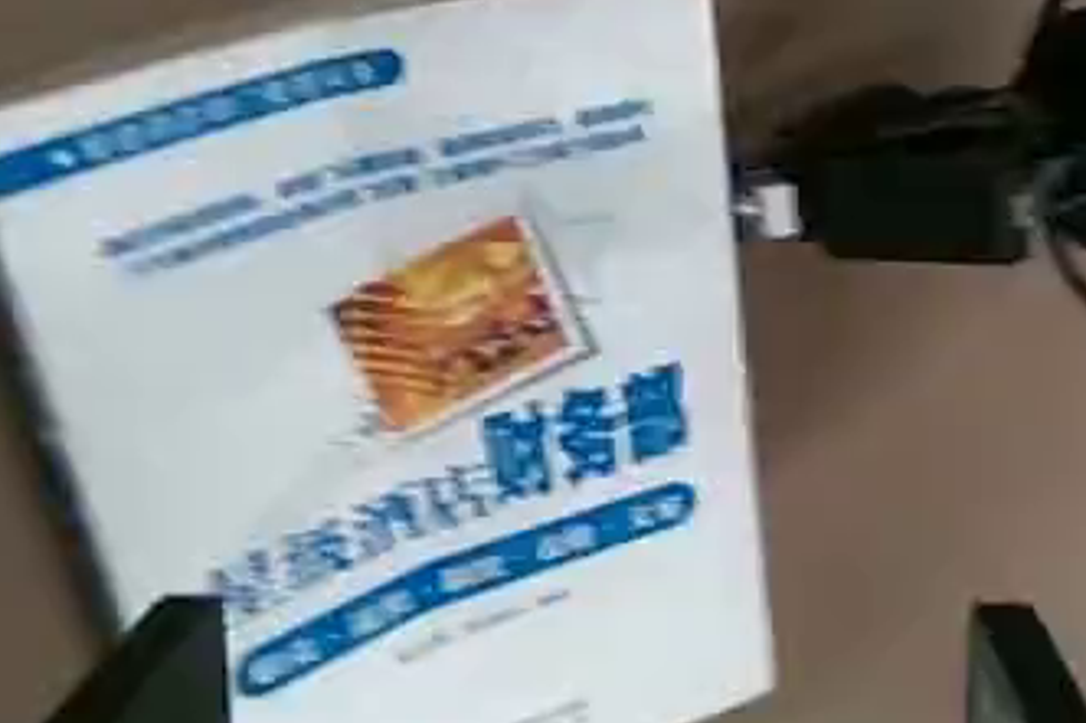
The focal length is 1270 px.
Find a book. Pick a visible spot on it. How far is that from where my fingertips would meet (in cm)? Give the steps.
Where the fingertips would meet: at (606, 619), depth ≈ 15.6 cm
Book: at (364, 279), depth ≈ 30.5 cm
Forward = object depth - fingertip depth = 30.5 - 15.6 = 14.9 cm
Right of the fingertips ≈ -6.6 cm
Down from the fingertips ≈ -3.3 cm
Distance = √(forward² + right² + down²) = √(14.9² + (-6.6)² + (-3.3)²) = 16.6 cm
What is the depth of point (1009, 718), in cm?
11.9
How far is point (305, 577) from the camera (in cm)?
31.1
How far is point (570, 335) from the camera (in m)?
0.34
